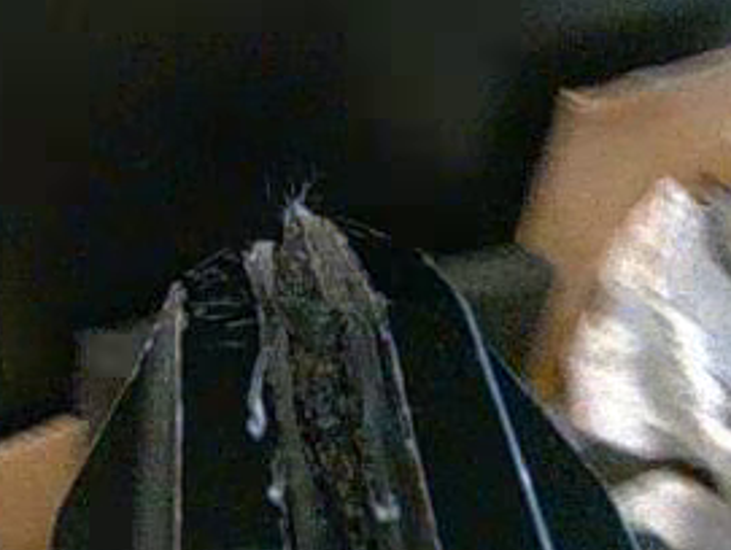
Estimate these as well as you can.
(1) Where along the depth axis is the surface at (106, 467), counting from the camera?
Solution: 7.8 centimetres
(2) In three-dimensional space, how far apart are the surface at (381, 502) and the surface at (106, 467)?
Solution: 2.0 centimetres
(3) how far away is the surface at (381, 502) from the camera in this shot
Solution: 7.0 centimetres
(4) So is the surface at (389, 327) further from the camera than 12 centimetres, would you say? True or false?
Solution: False
